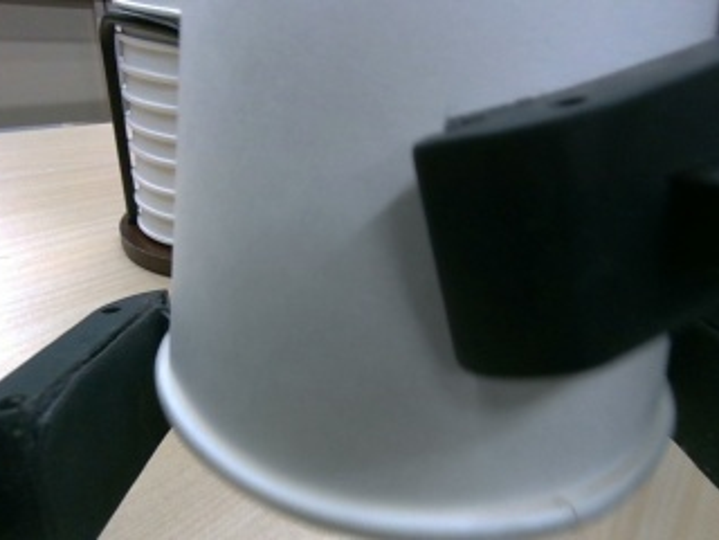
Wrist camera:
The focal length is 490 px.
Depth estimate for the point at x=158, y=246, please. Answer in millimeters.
roughly 278 millimeters
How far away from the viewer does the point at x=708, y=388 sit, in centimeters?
roughly 7.0 centimeters
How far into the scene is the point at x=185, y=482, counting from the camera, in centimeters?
roughly 17.0 centimeters
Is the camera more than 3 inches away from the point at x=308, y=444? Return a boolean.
false
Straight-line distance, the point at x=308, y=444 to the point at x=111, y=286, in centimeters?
roughly 24.4 centimeters
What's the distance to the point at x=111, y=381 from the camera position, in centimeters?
roughly 6.9 centimeters
